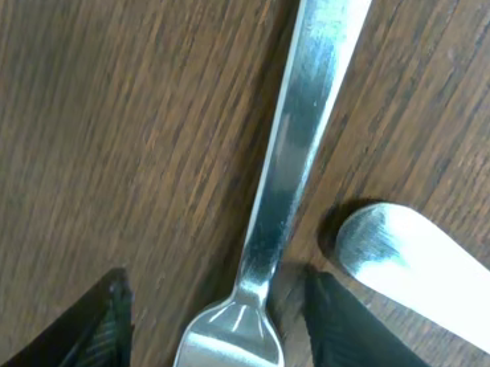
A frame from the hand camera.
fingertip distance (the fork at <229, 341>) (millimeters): 13
